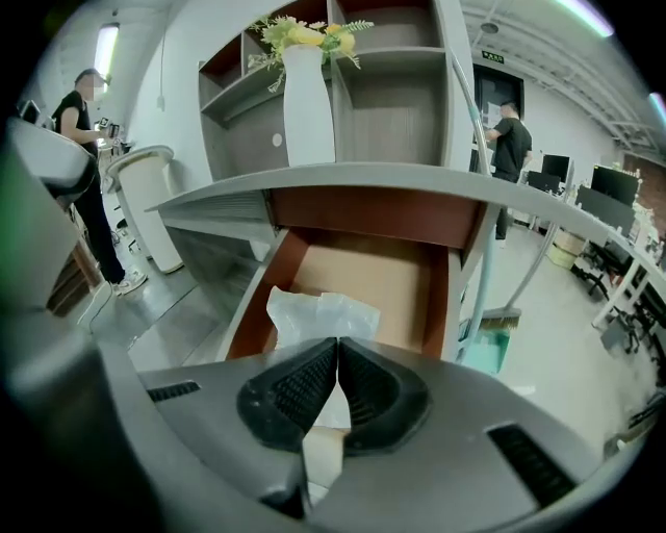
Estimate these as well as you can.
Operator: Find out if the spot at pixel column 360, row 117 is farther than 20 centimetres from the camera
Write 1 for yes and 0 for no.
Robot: 1
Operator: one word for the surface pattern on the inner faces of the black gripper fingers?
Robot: Ridged
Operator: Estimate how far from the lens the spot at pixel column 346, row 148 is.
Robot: 42.5 centimetres
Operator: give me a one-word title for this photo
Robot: Workspace
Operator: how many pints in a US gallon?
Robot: 8 pints
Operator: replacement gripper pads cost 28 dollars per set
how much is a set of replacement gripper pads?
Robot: 28 dollars per set
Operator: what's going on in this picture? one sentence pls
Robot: A fisheye view from a gripper shows its dark jaws at a crumpled whitish sheet by a piece of furniture, with two people standing in the room behind.
